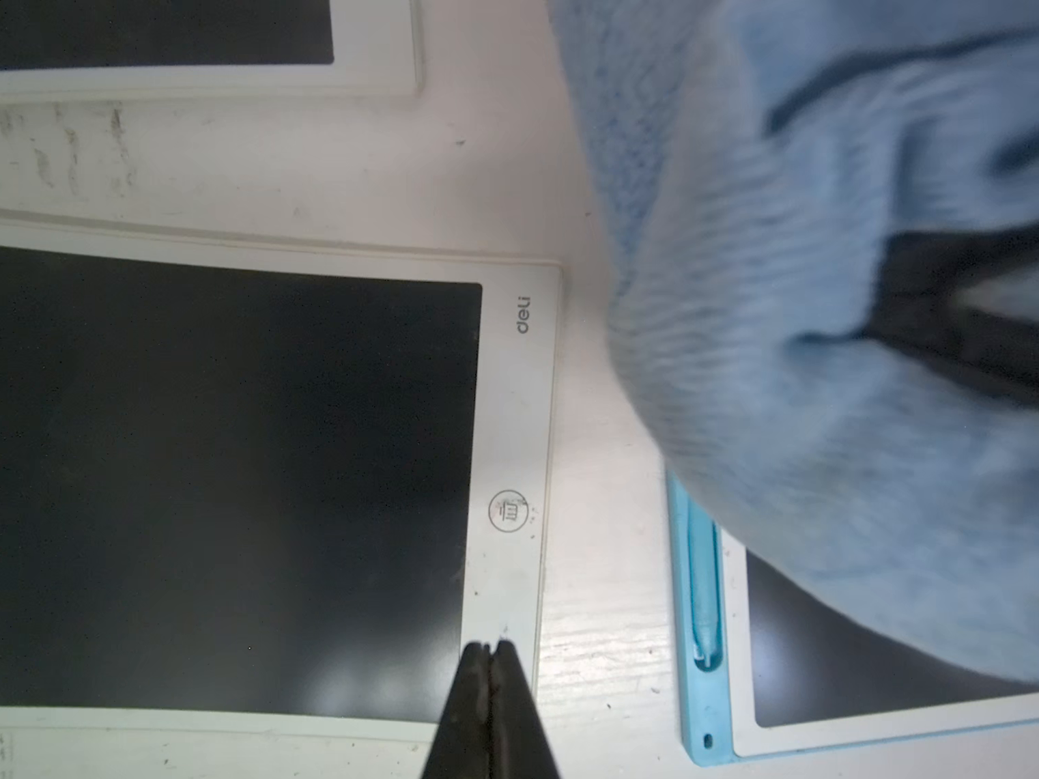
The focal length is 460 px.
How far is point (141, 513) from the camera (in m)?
0.15
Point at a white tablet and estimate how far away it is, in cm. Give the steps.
Pixel: (196, 456)
Opposite edges: (189, 728), (201, 234)
Apparent span = √((201 - 189)² + (728 - 234)²) = 494 px
Physical span ≈ 15.2 cm
Depth = focal length × physical span / apparent span = 460 × 15.2 / 494 = 14.2 cm
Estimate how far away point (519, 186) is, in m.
0.15
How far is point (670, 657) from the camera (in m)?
0.16
